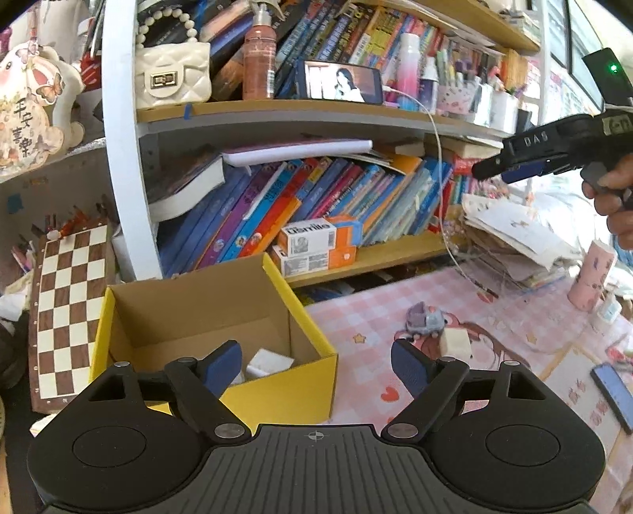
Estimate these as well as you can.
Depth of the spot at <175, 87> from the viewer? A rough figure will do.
That's 11 in.
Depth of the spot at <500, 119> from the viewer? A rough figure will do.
That's 20 in.
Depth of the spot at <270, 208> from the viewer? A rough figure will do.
That's 20 in.
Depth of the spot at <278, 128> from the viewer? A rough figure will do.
That's 24 in.
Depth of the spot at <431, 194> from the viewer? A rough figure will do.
That's 26 in.
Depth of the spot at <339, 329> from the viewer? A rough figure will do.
That's 18 in.
